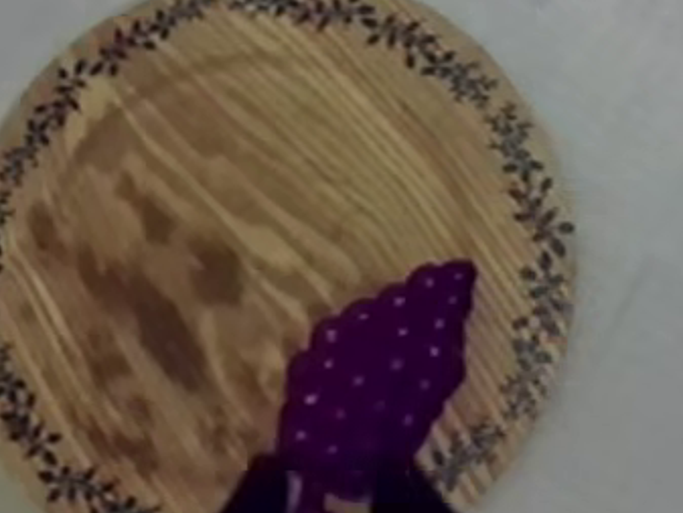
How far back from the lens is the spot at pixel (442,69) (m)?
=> ~0.412 meters
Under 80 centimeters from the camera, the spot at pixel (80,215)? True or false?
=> True
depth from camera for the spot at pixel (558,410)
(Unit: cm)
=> ~36.7 centimeters
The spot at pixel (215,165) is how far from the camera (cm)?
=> ~41.5 centimeters
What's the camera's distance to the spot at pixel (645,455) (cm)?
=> ~35.7 centimeters
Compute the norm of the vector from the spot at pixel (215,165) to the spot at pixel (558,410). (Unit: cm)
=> ~21.8 centimeters
